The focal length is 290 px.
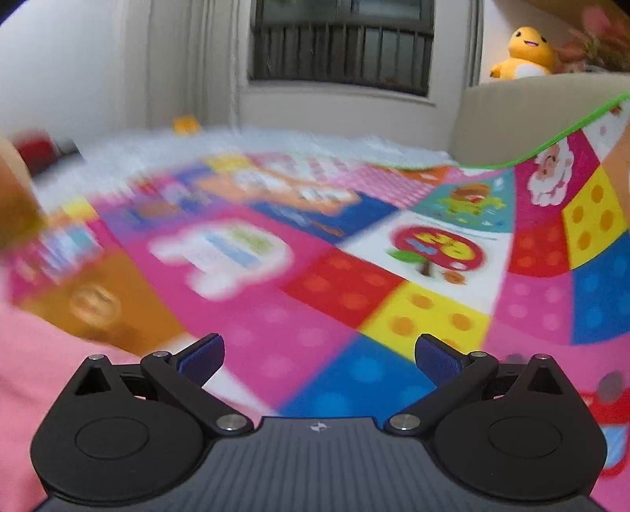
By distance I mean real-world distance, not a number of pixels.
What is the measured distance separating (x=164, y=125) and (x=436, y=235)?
2.24 meters

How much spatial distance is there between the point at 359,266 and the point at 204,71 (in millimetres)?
2384

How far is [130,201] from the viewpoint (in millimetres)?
458

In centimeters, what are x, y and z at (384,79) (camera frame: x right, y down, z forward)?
(49.1, -138.4, 180.3)

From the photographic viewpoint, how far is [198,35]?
1662 millimetres

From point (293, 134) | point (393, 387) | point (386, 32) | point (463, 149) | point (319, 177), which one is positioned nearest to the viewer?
point (393, 387)

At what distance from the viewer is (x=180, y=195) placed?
1.575 ft

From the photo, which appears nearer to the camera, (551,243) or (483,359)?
(483,359)

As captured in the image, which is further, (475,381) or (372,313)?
(372,313)

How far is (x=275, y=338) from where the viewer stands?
22.4 centimetres

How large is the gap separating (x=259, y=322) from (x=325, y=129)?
2045 mm

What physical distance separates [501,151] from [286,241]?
1.773 feet

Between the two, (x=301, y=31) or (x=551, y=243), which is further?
(x=301, y=31)

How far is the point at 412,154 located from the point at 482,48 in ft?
2.24

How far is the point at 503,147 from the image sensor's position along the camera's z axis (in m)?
0.53

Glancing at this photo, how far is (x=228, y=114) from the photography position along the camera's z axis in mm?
2011

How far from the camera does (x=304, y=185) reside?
550 mm

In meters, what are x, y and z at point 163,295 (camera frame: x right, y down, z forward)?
(-0.150, 0.027, 0.256)

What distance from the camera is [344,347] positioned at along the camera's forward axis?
0.22 meters

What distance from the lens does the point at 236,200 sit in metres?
0.46

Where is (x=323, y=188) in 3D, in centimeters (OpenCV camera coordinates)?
(0.9, -14.7, 53.4)

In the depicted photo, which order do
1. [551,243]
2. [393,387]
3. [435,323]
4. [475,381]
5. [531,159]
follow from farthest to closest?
1. [531,159]
2. [551,243]
3. [435,323]
4. [393,387]
5. [475,381]

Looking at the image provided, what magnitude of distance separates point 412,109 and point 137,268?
6.641ft
